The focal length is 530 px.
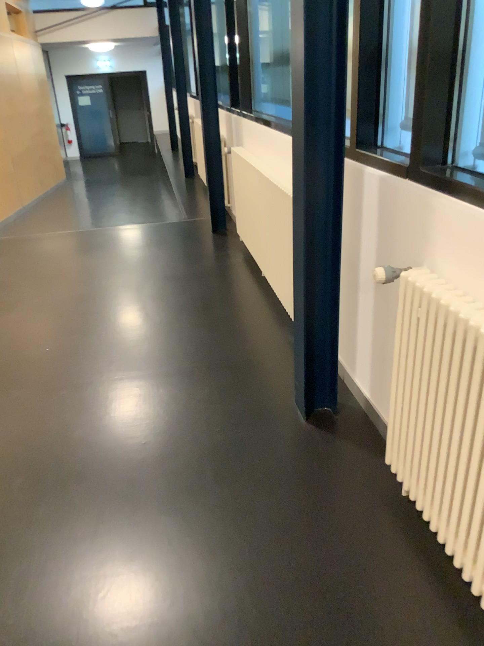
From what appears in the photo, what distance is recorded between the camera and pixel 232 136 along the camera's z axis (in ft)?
15.3

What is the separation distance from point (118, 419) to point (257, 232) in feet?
6.14

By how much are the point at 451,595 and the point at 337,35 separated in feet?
5.95

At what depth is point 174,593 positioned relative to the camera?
63.7 inches

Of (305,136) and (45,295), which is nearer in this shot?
(305,136)

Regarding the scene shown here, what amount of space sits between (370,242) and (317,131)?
489 mm

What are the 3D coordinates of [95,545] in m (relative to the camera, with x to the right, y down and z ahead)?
(-0.49, 0.78, 1.81)

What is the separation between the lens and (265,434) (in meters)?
2.31

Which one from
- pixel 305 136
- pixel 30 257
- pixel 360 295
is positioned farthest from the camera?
pixel 30 257

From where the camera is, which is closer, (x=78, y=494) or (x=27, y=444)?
(x=78, y=494)

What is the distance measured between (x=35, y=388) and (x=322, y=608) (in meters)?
1.83

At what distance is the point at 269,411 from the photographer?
8.04 ft

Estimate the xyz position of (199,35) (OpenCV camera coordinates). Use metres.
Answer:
(-0.37, -2.45, 4.66)

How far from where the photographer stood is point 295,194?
2.13 metres

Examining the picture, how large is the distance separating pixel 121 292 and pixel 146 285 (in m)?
0.21

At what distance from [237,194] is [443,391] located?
11.1ft

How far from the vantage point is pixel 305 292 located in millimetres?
2201

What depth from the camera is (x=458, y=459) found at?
1.46m

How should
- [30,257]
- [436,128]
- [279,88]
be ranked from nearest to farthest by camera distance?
[436,128]
[279,88]
[30,257]

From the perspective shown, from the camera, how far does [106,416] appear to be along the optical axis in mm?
2484

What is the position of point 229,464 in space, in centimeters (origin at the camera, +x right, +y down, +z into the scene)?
(-5, 60, 214)

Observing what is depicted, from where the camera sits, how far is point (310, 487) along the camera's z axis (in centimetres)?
200

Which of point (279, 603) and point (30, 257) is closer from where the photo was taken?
point (279, 603)
